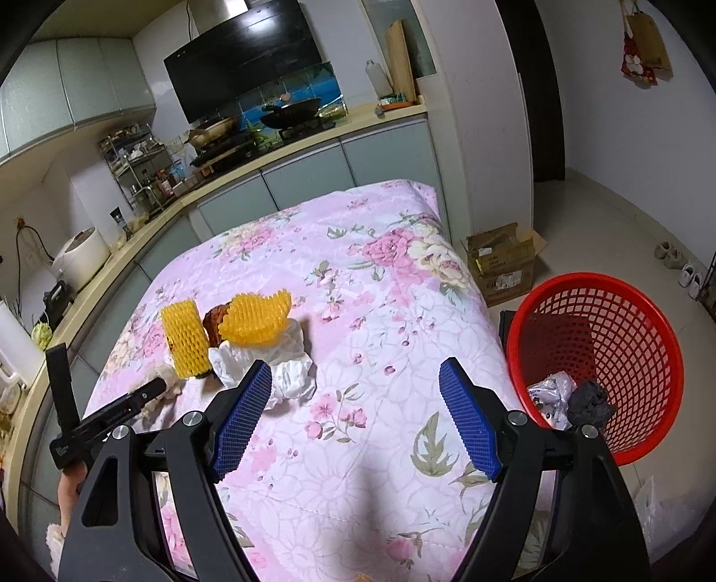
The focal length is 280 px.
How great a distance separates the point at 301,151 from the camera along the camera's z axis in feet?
3.369

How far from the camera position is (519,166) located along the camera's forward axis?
83.8cm

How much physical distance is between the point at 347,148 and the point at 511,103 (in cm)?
68.6

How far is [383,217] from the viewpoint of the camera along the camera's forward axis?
0.421 meters

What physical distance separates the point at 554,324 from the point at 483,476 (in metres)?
0.218

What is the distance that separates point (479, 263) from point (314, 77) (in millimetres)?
1357

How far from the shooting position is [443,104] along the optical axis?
0.757 meters

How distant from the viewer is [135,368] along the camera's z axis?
1.098 ft

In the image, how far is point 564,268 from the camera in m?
1.046

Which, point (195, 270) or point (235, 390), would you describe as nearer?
point (235, 390)

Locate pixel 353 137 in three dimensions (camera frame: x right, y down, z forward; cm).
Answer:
(-0.9, -64.1, 100.2)

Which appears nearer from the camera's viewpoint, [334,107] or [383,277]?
[383,277]

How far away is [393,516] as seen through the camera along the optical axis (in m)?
0.128

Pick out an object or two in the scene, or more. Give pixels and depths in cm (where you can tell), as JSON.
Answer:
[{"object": "red basket", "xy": [595, 331]}, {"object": "cardboard box", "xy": [504, 262], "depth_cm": 93.1}]

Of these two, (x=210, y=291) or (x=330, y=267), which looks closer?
(x=330, y=267)

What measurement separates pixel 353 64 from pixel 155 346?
1.655 metres

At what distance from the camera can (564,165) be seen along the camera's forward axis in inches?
63.37

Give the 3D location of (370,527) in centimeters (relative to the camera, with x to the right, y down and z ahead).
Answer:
(0.9, 14.5, 12.5)
